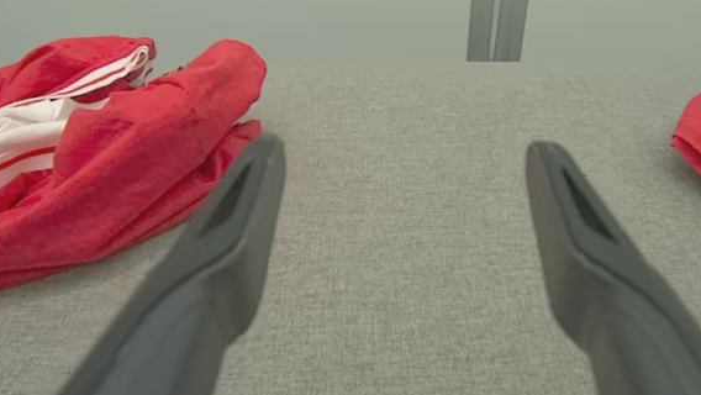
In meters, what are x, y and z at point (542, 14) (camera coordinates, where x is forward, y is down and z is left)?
(0.788, -0.251, -0.265)

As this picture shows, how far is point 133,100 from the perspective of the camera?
28.5 centimetres

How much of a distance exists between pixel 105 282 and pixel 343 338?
4.61 inches

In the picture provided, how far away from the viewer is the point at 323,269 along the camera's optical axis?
29.6cm

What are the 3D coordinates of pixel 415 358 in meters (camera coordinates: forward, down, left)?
(0.256, 0.066, -0.028)

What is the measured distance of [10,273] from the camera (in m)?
0.289

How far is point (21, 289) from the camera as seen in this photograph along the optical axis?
294 millimetres

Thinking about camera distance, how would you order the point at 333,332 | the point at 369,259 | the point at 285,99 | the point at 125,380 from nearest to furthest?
the point at 125,380 → the point at 333,332 → the point at 369,259 → the point at 285,99

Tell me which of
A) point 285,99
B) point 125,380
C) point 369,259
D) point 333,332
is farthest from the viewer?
point 285,99

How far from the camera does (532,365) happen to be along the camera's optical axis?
251mm

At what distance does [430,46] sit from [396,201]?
541 millimetres

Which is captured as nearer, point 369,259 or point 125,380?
point 125,380

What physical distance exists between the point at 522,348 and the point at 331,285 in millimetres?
89

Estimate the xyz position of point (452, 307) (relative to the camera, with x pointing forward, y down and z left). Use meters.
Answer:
(0.275, 0.049, -0.047)

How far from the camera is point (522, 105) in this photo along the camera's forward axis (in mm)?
429

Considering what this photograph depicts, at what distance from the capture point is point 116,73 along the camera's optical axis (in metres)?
0.394

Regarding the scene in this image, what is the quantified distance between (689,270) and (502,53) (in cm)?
59.2

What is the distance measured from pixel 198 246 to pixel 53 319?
9.06 inches

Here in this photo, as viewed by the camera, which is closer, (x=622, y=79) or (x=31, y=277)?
(x=31, y=277)

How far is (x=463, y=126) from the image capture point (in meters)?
0.404

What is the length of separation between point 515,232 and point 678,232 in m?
0.085

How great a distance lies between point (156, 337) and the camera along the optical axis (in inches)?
2.72
